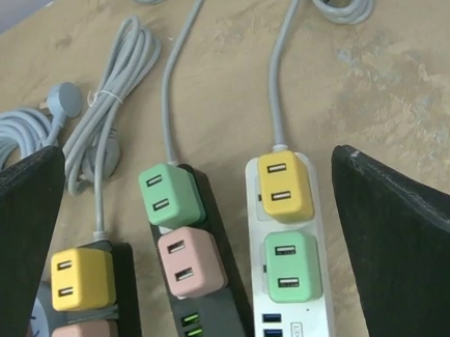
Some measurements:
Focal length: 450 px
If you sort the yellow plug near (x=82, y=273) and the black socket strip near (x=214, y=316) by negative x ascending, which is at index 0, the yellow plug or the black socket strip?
the black socket strip

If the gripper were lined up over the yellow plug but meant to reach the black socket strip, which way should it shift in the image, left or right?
right

